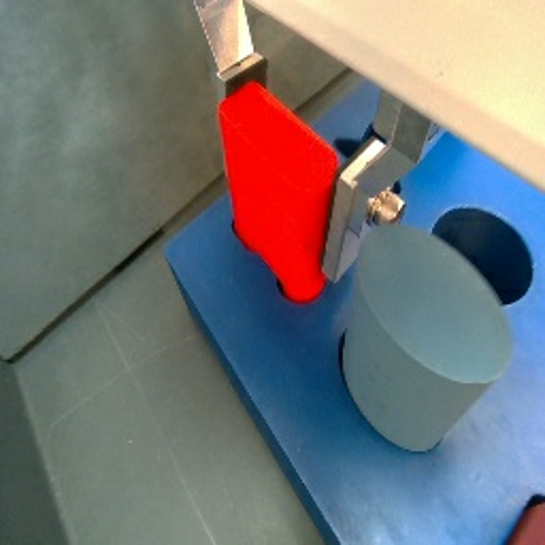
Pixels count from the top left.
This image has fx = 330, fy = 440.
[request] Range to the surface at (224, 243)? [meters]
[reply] That's 0.168m.
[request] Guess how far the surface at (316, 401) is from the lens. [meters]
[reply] The depth is 0.130m.
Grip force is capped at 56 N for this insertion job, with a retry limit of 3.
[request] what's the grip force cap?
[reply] 56 N
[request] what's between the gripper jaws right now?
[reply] A bright red piece is between the two metal jaws.
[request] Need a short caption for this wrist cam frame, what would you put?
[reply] A robot gripper handles a red piece at a blue board with cut-outs, next to a grey cylinder.
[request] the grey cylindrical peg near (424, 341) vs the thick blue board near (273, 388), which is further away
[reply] My answer is the thick blue board.
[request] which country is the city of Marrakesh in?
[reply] Marrakesh is in Morocco.
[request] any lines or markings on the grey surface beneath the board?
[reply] Yes, there are thin, faint lines running across it.
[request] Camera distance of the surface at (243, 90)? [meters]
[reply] 0.131m.
